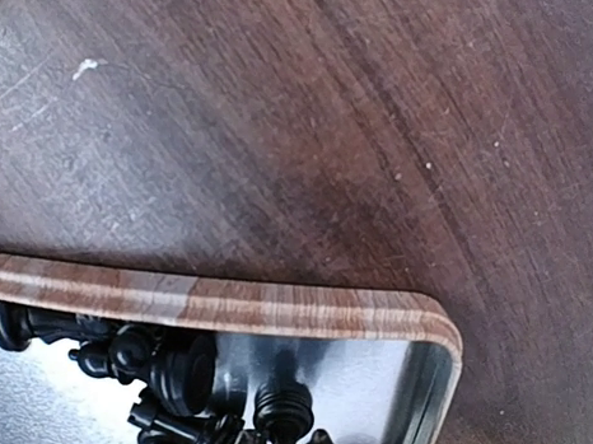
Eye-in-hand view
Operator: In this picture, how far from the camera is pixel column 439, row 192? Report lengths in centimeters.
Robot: Approximately 9 cm.
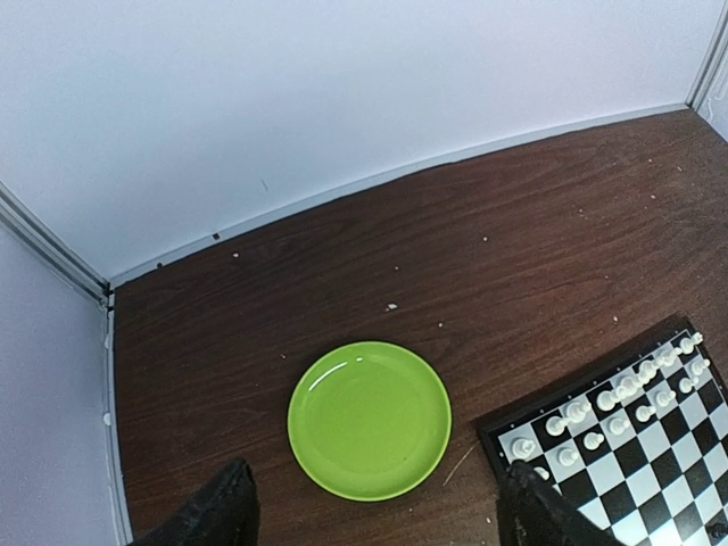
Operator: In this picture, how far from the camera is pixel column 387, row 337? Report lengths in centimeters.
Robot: Approximately 39 cm.
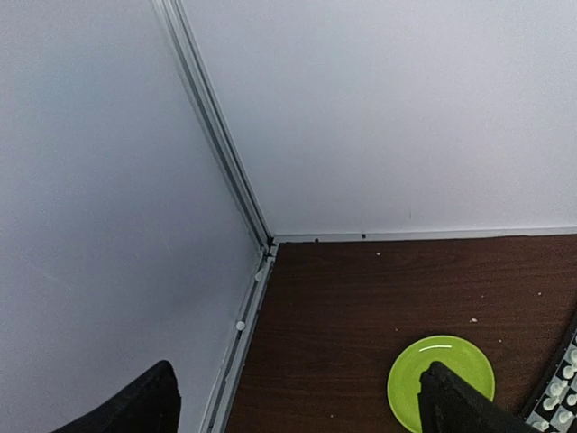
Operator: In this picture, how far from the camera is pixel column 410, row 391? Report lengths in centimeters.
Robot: Approximately 35 cm.
